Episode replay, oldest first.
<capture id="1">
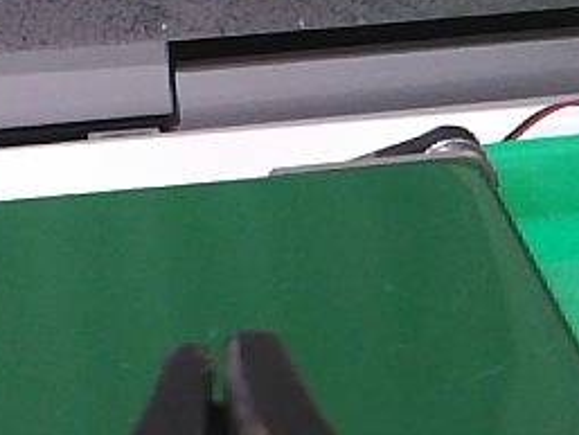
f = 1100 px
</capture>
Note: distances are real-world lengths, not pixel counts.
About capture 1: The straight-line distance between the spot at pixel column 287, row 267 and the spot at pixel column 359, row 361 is 45 millimeters.
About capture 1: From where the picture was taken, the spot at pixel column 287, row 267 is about 310 millimeters away.
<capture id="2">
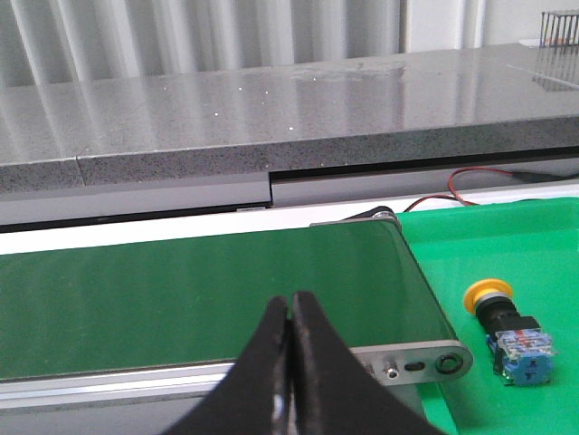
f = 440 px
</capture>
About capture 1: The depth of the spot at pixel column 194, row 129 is 528 millimeters.
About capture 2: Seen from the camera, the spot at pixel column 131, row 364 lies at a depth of 239 millimeters.
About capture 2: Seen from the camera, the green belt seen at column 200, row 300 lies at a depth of 282 millimeters.
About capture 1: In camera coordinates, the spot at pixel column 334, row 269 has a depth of 309 millimeters.
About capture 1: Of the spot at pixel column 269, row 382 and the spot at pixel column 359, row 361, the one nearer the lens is the spot at pixel column 269, row 382.
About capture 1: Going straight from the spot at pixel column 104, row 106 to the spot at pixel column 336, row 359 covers 278 millimeters.
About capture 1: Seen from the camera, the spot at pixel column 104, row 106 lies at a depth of 521 millimeters.
